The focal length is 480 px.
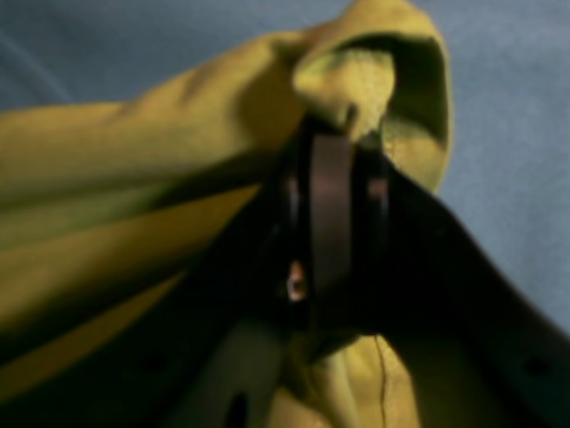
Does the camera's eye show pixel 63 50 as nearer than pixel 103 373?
No

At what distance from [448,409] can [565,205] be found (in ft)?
0.396

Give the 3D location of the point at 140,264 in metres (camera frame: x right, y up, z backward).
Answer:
(-0.039, -0.014, -0.139)

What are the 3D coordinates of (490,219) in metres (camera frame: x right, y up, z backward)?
(0.072, -0.002, -0.158)

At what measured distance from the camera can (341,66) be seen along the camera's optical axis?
0.345 feet

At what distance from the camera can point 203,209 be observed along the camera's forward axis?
138 mm

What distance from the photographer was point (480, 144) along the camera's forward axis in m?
0.159

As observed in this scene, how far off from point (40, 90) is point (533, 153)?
0.551 feet

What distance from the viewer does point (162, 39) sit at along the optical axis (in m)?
0.162

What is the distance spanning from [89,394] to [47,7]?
0.150 meters

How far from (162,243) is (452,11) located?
125 mm

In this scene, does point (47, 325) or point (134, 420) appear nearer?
point (134, 420)

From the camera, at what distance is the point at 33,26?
0.164 metres

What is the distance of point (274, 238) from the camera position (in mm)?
84

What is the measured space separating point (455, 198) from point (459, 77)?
43 mm

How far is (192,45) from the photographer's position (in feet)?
0.532

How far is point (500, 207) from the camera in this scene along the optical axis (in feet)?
0.519

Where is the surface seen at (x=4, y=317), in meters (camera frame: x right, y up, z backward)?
(-0.074, -0.027, -0.138)

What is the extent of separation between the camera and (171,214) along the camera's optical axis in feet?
0.456

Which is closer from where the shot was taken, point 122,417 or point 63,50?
point 122,417
